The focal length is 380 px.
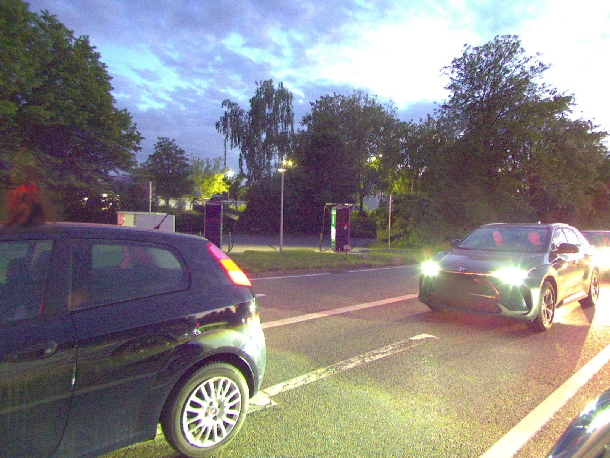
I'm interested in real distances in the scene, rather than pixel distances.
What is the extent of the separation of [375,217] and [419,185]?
36.8 m

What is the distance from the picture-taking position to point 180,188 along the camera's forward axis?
46.0 metres

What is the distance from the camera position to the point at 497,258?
600 cm

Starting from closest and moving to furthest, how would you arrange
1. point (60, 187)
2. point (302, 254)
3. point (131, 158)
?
point (302, 254) < point (60, 187) < point (131, 158)

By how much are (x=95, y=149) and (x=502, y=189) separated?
28.0m

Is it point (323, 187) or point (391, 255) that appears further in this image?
point (323, 187)

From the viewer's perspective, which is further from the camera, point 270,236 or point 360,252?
point 270,236

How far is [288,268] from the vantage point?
12.0m

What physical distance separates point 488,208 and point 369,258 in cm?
1533

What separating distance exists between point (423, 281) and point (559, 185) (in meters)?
35.5

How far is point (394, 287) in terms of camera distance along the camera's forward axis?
30.8ft

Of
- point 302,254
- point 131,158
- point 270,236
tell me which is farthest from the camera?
point 270,236

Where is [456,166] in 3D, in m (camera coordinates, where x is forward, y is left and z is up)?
(36.00, -14.14, 5.57)

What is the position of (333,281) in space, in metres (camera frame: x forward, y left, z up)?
(10.19, -0.74, -1.35)

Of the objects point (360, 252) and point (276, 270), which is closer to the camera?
point (276, 270)

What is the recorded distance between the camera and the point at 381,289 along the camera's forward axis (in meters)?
9.11

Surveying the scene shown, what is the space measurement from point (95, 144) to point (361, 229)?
26.5 metres

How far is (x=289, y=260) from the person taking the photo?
14.3 meters

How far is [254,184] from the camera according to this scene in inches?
1461

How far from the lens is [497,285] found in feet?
18.4

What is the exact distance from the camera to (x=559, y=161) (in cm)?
3649

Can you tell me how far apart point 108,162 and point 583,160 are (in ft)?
142

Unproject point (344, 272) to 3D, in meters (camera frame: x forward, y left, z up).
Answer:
(12.23, -1.26, -1.34)
